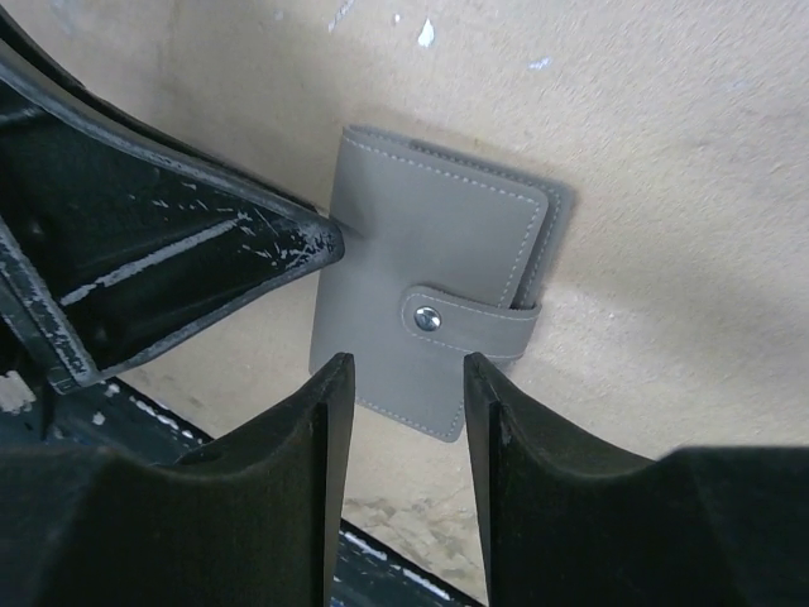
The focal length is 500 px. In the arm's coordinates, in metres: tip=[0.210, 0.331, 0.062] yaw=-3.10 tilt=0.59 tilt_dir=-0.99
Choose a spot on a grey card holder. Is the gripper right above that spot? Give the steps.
Grey card holder: at (453, 234)
Where the gripper would land: (445, 312)
Gap right in the image ≈ 0.001 m
Gap up in the image ≈ 0.028 m
Image right, in the arm's axes = (cos(yaw), sin(yaw)) = (cos(-3.10), sin(-3.10)) = (-0.999, -0.042)
Image up, in the arm's axes = (-sin(yaw), cos(yaw)) = (0.042, -0.999)
Move = gap right × image right + gap up × image up = 0.001 × (-0.999, -0.042) + 0.028 × (0.042, -0.999) = (0.000, -0.028) m
Target = tip + move = (0.210, 0.331) + (0.000, -0.028) = (0.210, 0.303) m
Length of the move = √(0.000² + (-0.028)²) = 0.028 m
Lined up (within 0.02 m)? 0.028 ≥ 0.02, so no
